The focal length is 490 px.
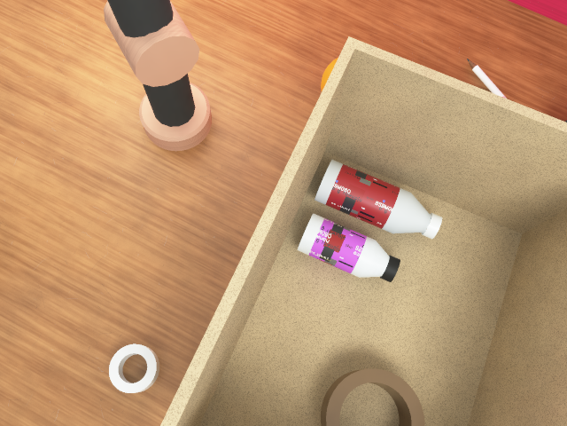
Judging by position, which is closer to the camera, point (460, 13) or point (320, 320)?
point (320, 320)

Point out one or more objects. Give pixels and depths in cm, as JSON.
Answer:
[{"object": "bottle", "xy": [347, 249], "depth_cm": 57.3}]

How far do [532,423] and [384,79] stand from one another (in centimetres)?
34.4

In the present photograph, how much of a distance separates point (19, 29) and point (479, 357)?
30.06 inches

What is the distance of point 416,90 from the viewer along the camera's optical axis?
0.477 metres

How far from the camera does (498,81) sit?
2.366 feet

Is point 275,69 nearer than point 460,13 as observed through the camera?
Yes

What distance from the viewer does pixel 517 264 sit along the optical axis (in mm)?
615

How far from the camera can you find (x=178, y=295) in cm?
59.7

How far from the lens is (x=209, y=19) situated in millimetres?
731

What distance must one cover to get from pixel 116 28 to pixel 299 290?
353 mm

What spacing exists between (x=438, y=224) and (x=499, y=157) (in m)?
0.112

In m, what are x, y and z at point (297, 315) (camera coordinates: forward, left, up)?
(0.593, -0.017, -0.123)

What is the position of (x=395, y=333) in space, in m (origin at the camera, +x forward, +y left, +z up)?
(0.592, -0.135, -0.145)

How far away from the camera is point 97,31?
0.714 metres

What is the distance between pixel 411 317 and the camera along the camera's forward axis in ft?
1.967

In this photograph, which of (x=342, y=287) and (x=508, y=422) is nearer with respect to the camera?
(x=508, y=422)

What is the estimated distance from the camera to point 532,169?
512 mm
